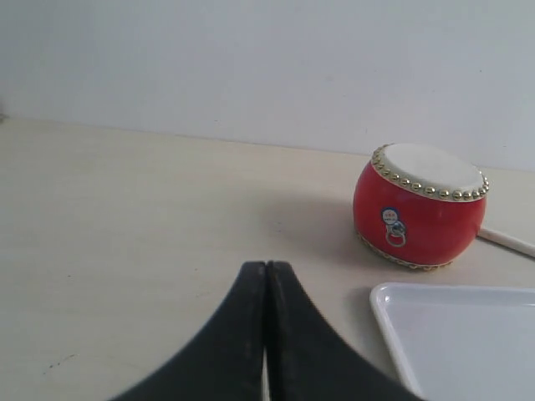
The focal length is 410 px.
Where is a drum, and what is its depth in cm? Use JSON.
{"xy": [418, 206], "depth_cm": 44.3}
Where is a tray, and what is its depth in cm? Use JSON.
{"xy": [393, 335], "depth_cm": 38.7}
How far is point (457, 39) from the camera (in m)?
0.654
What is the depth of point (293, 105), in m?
0.696
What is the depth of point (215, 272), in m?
0.435
